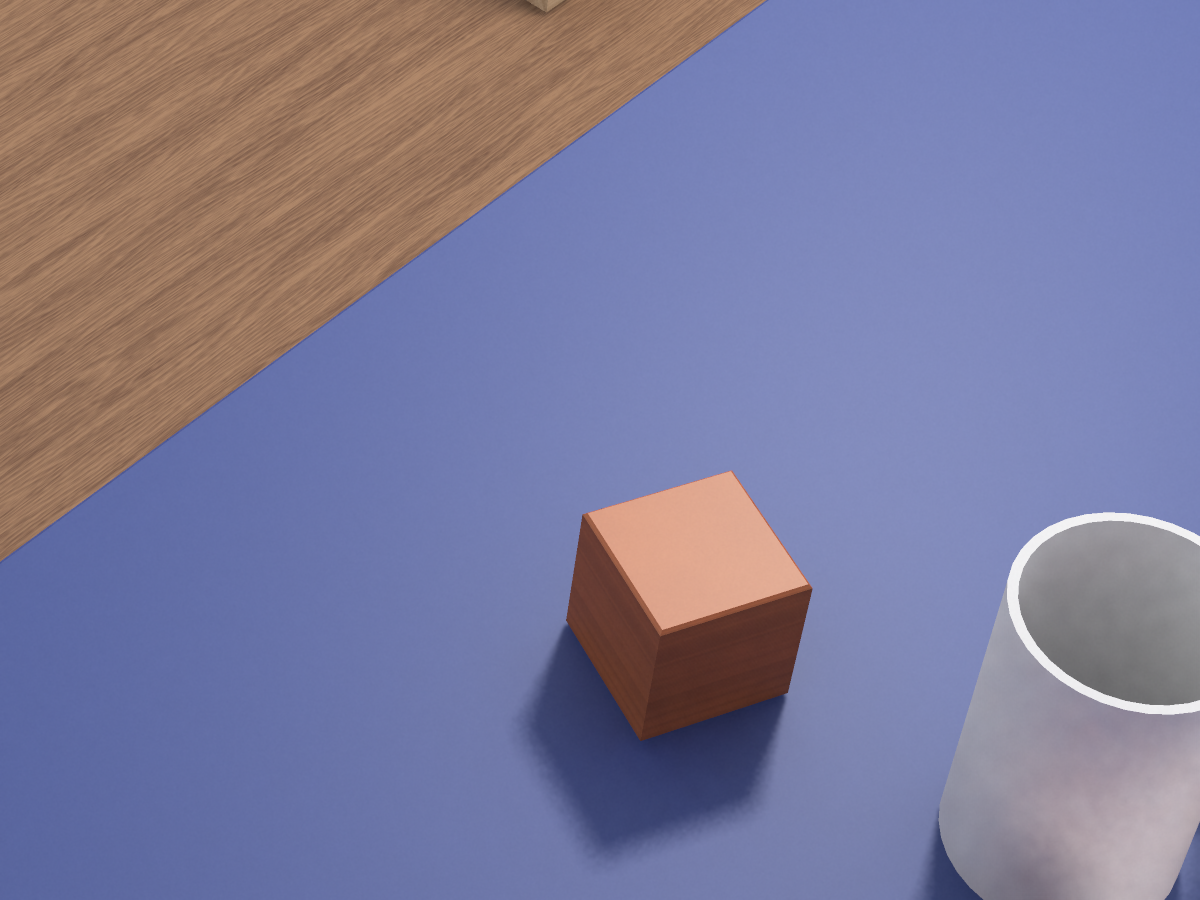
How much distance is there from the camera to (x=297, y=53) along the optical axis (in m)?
2.483

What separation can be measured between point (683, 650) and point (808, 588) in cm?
4.0

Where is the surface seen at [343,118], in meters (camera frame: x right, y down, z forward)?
(-0.196, -0.253, 2.436)

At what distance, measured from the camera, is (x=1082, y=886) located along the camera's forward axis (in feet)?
2.849

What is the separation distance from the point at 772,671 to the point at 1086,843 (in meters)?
0.111

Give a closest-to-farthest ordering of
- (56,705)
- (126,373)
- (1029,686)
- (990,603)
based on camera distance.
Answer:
1. (1029,686)
2. (56,705)
3. (990,603)
4. (126,373)

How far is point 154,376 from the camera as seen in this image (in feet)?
7.302

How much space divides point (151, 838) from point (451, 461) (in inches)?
6.65

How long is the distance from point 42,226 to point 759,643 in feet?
4.914

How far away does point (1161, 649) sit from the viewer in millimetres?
889

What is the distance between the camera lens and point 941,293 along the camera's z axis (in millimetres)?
1060

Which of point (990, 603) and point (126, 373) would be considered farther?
point (126, 373)

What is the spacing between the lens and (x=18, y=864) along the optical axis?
2.829 feet

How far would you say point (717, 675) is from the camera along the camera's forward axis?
2.978 ft

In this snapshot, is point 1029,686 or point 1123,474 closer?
point 1029,686

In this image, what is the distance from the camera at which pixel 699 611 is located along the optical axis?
88.6 centimetres

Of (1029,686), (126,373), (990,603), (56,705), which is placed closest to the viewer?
(1029,686)

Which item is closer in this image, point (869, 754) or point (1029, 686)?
point (1029, 686)

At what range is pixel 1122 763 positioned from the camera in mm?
830

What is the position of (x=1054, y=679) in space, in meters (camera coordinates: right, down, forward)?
(0.117, 0.059, 0.821)

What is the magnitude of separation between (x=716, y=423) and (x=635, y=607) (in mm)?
130

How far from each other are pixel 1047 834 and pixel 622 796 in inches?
4.80

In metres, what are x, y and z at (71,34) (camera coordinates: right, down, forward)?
(-0.409, -0.322, 2.470)
